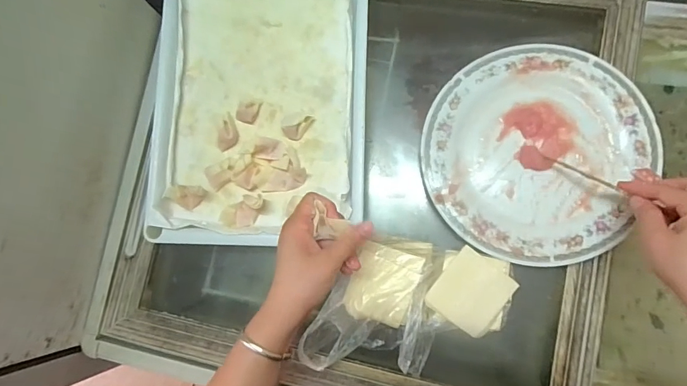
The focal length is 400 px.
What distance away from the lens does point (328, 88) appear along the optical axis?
19.77 inches

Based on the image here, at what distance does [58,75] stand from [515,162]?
52.1 centimetres

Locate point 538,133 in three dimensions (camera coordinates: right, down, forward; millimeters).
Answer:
(226, -69, 463)

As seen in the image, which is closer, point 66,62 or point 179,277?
point 66,62

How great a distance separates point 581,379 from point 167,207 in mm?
514

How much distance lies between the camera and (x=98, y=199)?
1.706 feet

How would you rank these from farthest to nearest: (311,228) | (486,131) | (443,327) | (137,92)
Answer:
(137,92)
(486,131)
(443,327)
(311,228)

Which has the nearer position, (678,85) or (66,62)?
(66,62)

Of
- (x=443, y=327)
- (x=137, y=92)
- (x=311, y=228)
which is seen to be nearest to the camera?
(x=311, y=228)

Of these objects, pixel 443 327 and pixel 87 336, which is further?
pixel 87 336

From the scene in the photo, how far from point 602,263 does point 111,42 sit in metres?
0.644

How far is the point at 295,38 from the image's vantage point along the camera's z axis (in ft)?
1.688

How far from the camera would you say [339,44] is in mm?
500

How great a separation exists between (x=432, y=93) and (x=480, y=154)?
9.8cm

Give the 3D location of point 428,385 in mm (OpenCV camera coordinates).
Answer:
(99, 223, 464)

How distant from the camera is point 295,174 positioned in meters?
0.478

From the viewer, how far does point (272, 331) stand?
13.71 inches

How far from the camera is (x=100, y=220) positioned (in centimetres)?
52.4

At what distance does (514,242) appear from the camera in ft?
1.479

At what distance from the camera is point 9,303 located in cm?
40.7

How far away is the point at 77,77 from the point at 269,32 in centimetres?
23.2

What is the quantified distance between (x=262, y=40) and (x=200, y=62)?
87 mm

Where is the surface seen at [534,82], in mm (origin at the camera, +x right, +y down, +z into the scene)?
(225, -131, 471)
